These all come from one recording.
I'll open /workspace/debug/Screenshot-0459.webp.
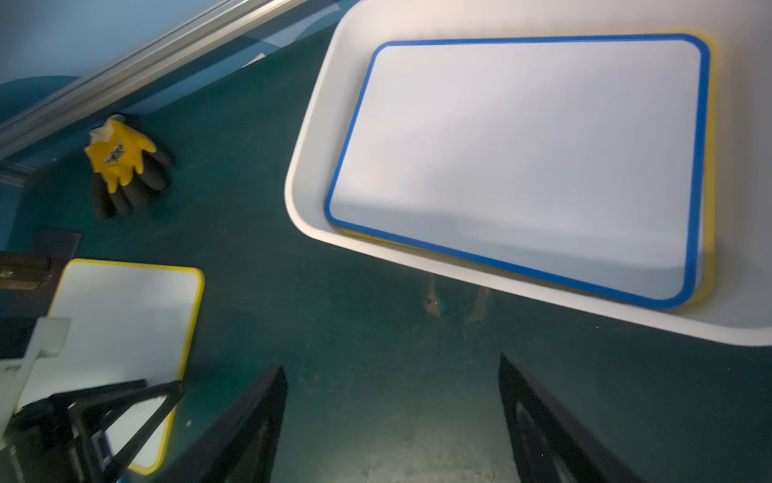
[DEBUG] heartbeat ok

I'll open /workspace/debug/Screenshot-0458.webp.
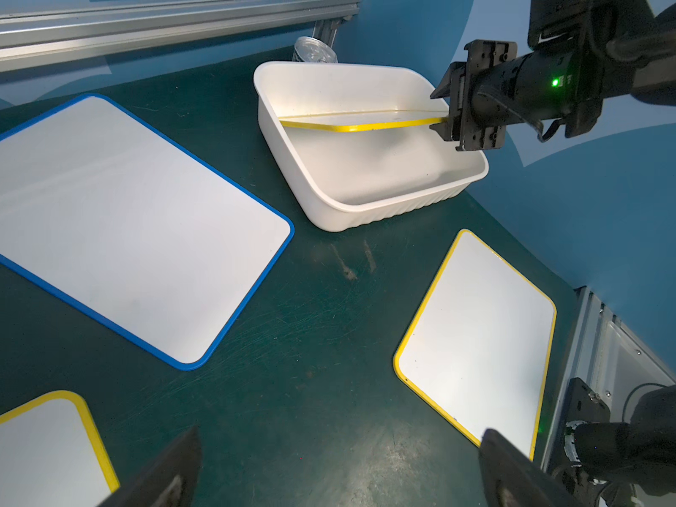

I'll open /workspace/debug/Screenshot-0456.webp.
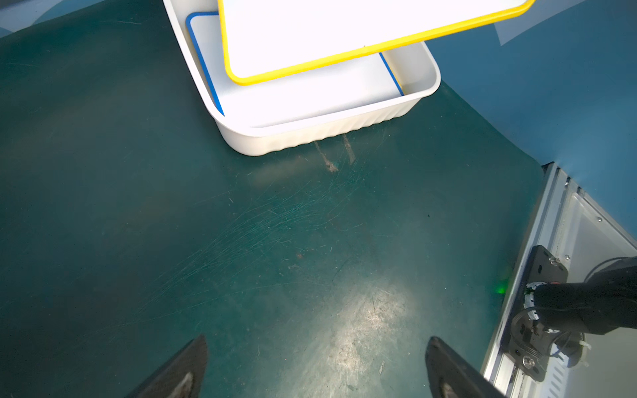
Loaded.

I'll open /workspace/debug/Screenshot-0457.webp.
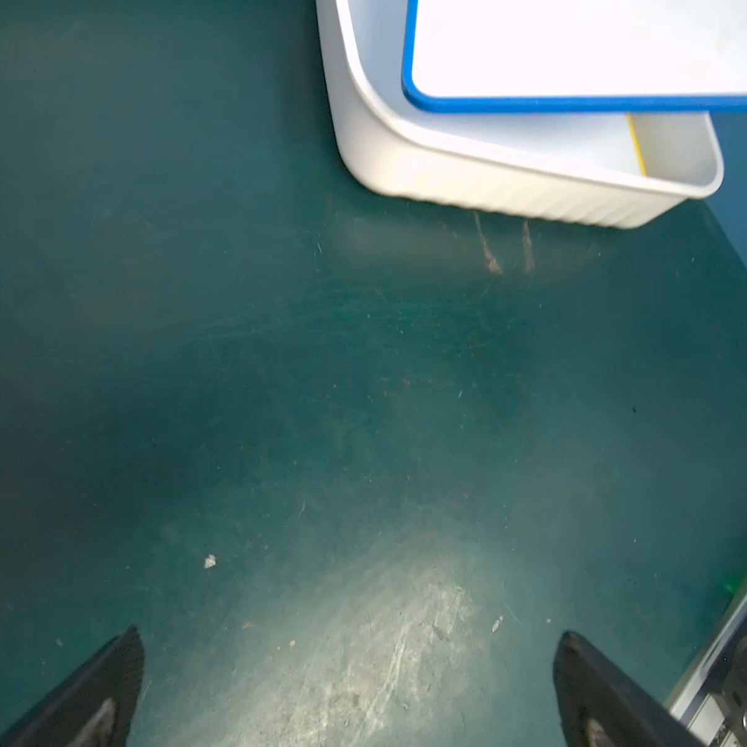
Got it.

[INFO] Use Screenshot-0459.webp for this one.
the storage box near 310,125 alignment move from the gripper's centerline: left: 79 mm, up: 53 mm
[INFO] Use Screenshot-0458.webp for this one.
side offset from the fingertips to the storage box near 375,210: right: 48 mm
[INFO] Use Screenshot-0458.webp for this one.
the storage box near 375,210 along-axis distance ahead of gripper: 293 mm
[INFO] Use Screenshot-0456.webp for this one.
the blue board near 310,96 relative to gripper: left: 6 mm, up: 83 mm, forward: 307 mm
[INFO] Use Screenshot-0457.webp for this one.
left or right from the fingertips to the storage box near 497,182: right
